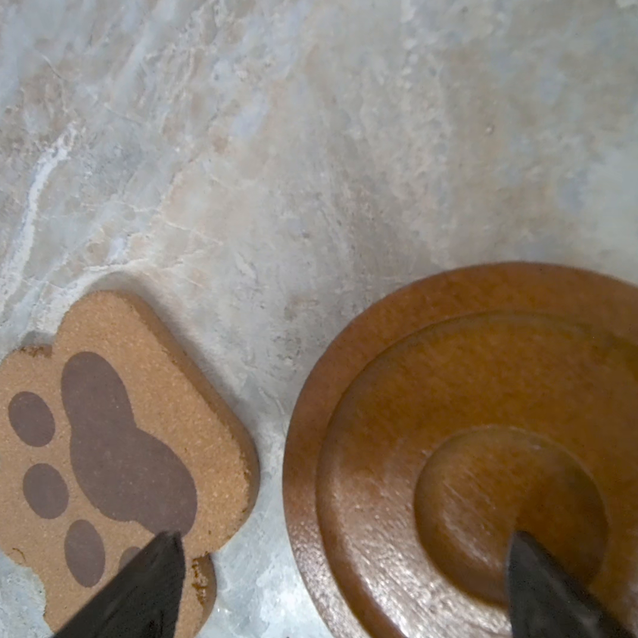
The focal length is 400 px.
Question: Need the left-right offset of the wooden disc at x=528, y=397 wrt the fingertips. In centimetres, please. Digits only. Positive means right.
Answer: 4.5

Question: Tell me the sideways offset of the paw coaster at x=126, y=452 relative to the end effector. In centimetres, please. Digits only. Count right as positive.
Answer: -6.9

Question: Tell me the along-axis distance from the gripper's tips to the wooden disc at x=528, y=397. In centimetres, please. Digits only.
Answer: 1.2

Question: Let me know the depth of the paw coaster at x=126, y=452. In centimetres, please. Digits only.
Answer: 13.6

